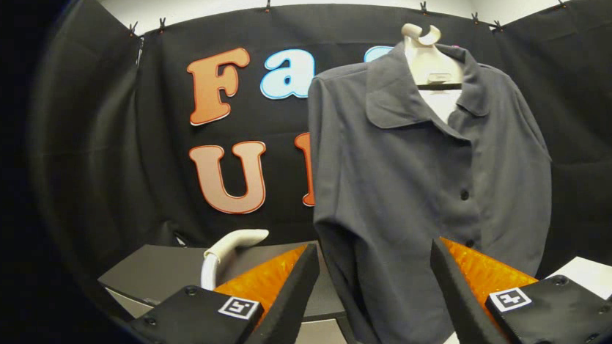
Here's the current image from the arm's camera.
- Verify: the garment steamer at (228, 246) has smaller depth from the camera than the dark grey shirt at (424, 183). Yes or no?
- no
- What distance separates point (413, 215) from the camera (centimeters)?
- 31.3 cm
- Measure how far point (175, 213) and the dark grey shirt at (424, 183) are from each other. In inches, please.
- 45.3 in
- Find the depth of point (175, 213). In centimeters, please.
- 106.4 cm
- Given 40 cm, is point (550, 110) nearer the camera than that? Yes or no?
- no
